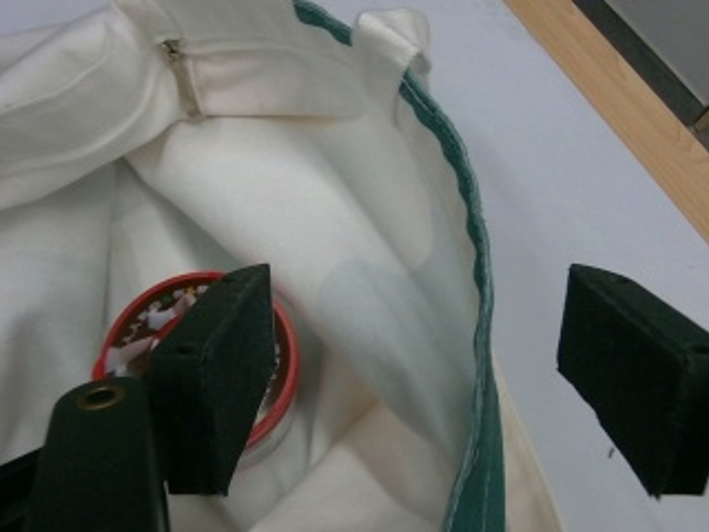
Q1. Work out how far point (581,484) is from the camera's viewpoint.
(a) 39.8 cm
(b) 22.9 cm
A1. (b)

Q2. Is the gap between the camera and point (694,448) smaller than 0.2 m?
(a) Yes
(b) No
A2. (a)

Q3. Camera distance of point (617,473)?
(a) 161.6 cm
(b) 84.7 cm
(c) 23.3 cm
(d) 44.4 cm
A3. (c)

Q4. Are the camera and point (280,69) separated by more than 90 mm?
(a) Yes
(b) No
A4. (a)

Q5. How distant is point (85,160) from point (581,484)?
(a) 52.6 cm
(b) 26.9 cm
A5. (b)

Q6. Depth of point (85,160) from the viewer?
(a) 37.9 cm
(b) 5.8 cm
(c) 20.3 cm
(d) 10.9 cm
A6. (c)

